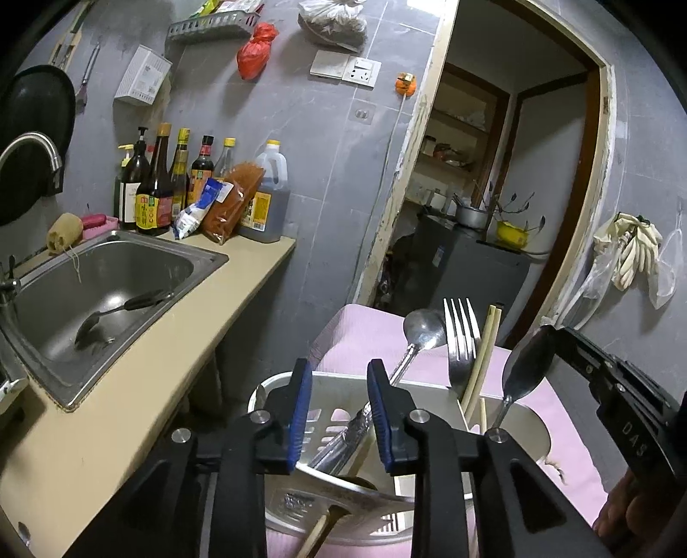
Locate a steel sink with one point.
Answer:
(107,275)

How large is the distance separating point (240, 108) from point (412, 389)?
0.76 m

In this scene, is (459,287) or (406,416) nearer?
(406,416)

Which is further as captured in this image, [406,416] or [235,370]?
[235,370]

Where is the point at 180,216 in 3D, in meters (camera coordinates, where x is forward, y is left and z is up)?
(0.524, 0.376, 0.196)

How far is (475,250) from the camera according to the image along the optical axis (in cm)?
104.4

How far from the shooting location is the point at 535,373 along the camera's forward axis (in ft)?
0.42

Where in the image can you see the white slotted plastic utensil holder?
(344, 384)

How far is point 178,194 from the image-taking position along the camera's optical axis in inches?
21.68

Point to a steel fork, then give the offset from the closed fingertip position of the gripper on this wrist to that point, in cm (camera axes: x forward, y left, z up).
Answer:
(462,339), offset (2.6, -7.9, 0.9)

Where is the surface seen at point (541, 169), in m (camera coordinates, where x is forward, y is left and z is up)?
(1.053, -1.165, 0.752)

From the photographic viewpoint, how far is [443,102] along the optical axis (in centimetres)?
149.5

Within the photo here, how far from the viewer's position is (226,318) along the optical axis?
0.34m

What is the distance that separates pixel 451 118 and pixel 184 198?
191.1cm

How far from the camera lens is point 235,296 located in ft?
1.27

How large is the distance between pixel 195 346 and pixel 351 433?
8.98 inches

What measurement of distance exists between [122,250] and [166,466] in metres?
0.62

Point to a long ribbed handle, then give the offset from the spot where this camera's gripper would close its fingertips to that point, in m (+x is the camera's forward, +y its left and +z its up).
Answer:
(423, 329), offset (0.037, -0.056, 0.015)

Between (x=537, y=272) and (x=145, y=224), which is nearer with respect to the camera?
(x=145, y=224)

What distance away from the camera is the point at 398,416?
8.1 cm

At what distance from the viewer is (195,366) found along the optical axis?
25.1 centimetres

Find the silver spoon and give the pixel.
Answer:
[526, 365]
